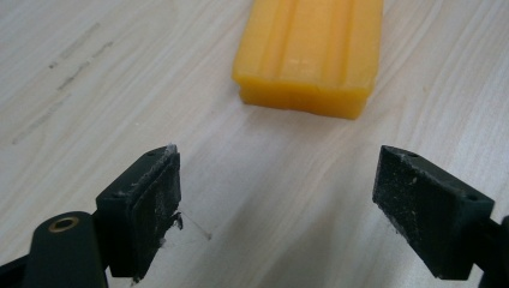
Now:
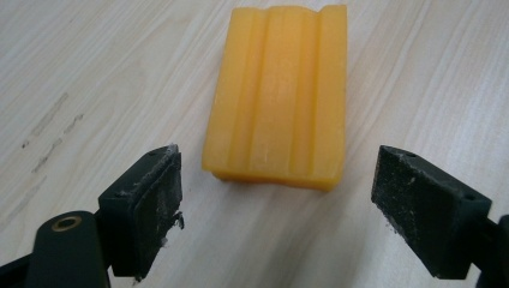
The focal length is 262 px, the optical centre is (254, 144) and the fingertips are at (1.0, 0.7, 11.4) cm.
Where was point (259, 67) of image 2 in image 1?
out of view
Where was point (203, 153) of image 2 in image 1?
[234, 63]
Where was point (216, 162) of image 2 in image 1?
[247, 69]
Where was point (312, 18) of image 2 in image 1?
out of view
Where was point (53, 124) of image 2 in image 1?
[82, 49]
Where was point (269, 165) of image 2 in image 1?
[301, 73]
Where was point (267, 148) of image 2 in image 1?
[299, 59]
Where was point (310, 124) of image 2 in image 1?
[344, 41]
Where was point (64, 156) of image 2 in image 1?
[90, 77]
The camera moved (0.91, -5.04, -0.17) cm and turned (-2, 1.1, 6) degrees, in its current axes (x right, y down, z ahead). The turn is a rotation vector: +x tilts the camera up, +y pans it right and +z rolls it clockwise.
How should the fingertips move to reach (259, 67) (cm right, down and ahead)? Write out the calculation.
Match in image 1: out of view, so can't triangulate
Depth by eye ~ 14.5 cm
Right of the camera = (x - centre x) * depth / focal length = (259 - 254) * 14.5 / 262 = 0.3 cm
Down from the camera = (y - centre y) * depth / focal length = (67 - 144) * 14.5 / 262 = -4.3 cm
Offset = (right, down, depth) - fingertips = (0.3, -4.3, 14.5) - (1.0, 0.7, 11.4) = (-0.7, -5.0, 3.1) cm
Between the fingers? no
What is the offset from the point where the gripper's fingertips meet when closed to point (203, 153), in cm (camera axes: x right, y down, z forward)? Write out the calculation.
Match in image 1: (234, 63)
Lens distortion: small
With the camera's turn undone = (234, 63) rotated by (2, -1.1, -6) degrees = (220, 56)
Shift in y = 56 - 153 = -97 px
Pixels from centre = 56 - 144 = -88 px
Depth = (focal length * move down - pixels from centre * move ahead) / shift = (262 * (-5.04) - (-88) * (-0.17)) / (-97) = (-1320.48 - 14.96) / (-97) = -1335.44 / (-97) = 13.8 cm
Right of the camera = (x - centre x) * depth / focal length = (203 - 254) * 13.8 / 262 = -2.7 cm
Down from the camera = (y - centre y) * depth / focal length = (153 - 144) * 13.8 / 262 = 0.5 cm
Offset = (right, down, depth) - fingertips = (-2.7, 0.5, 13.8) - (1.0, 0.7, 11.4) = (-3.7, -0.2, 2.4) cm
Between the fingers? no
